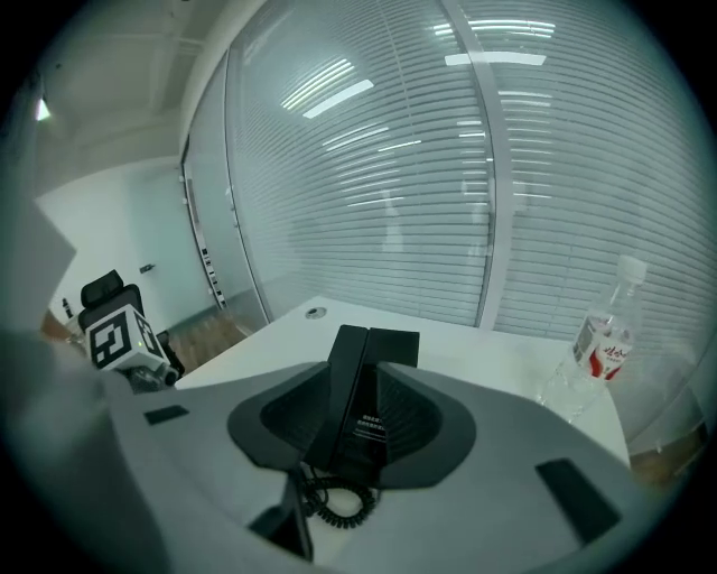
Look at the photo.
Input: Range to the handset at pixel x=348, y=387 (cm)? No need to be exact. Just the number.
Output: 19
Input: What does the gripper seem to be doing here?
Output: It seems to be reaching toward the black desk phone on the table, perhaps to pick up part of it.
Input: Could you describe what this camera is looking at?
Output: A gripper reaches over a white table in an office-like room, with a black desk phone between its fingers and a clear plastic bottle off to the right. Behind the table are glass panels with horizontal blinds that reflect the ceiling lights. On the left there is a black chair and a white block-like object with a black-and-white square marker on it.
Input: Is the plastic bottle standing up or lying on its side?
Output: Standing upright
